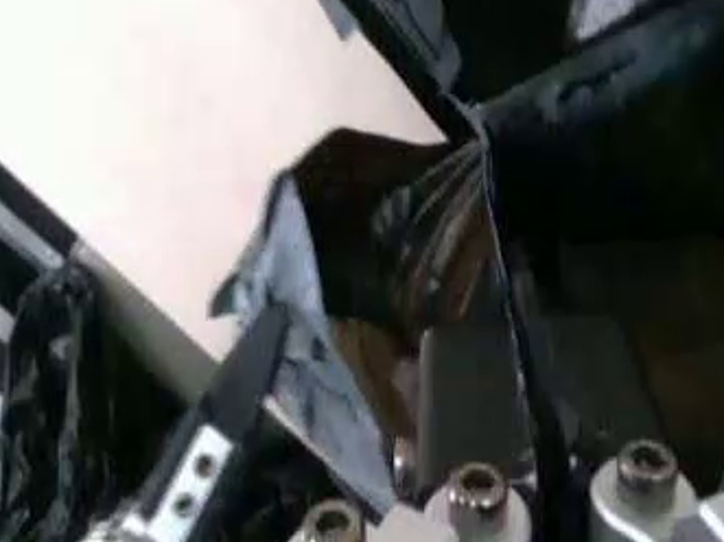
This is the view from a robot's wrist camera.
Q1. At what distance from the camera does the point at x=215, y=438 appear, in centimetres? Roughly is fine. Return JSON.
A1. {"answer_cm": 23}

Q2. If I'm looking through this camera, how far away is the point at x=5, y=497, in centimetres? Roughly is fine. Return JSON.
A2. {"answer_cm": 104}

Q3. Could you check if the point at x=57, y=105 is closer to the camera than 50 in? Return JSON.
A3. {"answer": true}

